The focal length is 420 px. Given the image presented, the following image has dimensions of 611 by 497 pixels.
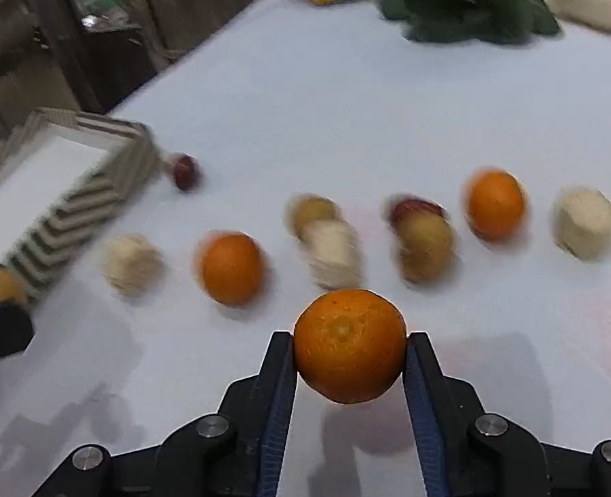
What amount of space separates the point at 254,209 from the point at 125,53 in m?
1.627

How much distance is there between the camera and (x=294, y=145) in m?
0.270

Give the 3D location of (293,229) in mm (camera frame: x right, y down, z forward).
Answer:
(-6, -9, 206)

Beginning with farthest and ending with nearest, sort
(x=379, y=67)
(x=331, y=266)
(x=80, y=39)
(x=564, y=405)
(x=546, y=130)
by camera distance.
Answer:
1. (x=80, y=39)
2. (x=379, y=67)
3. (x=546, y=130)
4. (x=331, y=266)
5. (x=564, y=405)

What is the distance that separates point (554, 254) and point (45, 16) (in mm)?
2043

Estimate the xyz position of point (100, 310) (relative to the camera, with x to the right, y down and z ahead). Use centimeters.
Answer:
(-11.5, 3.5, 21.4)

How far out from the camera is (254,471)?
0.230 ft

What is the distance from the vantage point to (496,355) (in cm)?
15.0

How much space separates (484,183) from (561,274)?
5.5 centimetres

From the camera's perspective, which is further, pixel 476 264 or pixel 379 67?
pixel 379 67

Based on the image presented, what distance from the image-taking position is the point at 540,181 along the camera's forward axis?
20.1 cm

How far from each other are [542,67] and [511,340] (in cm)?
24.3

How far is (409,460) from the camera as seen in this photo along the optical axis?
5.24 inches

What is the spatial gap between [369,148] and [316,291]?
0.104 m

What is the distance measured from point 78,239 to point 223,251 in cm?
12.9

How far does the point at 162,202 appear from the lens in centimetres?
26.4

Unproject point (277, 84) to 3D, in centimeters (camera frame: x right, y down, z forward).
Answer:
(-2.5, -13.6, 33.4)

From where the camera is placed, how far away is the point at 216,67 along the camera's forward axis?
396 mm

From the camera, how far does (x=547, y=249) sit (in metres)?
0.174

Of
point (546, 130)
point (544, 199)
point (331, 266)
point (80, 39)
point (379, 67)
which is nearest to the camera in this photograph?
point (331, 266)

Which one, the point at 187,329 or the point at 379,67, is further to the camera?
the point at 379,67

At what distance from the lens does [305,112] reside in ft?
0.963

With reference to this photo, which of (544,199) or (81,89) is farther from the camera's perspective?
(81,89)
